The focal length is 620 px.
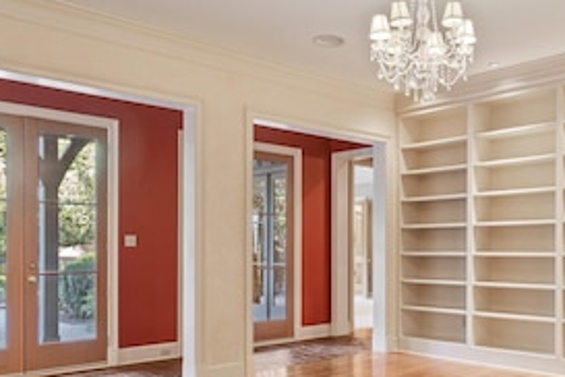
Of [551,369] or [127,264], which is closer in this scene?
[551,369]

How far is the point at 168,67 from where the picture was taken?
17.5ft

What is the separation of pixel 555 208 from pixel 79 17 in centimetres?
425

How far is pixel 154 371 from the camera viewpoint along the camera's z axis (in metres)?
6.03

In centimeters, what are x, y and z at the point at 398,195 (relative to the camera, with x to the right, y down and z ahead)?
(132, 9, 689)

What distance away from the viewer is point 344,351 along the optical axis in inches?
275

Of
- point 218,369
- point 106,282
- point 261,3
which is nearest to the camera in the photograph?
point 261,3

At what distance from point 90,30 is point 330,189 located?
13.6ft

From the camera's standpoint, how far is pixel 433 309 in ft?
21.1

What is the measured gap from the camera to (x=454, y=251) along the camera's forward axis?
21.5ft

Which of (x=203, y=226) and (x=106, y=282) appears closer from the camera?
(x=203, y=226)

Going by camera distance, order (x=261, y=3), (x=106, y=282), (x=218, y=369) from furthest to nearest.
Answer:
(x=106, y=282)
(x=218, y=369)
(x=261, y=3)

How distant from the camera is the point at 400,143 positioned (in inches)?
275

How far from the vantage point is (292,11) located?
15.1ft

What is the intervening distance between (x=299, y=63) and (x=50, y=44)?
206 cm

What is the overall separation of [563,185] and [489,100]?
125 centimetres

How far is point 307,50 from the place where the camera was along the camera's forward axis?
548cm

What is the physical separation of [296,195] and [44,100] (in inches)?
121

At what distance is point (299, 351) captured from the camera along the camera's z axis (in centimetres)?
700

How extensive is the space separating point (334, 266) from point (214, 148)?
3312 mm

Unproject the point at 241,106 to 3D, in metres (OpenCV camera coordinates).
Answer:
(-0.33, -0.70, 5.75)

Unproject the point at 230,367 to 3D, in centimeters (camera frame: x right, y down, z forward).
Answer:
(-44, 159, 548)

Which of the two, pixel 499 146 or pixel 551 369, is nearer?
pixel 551 369
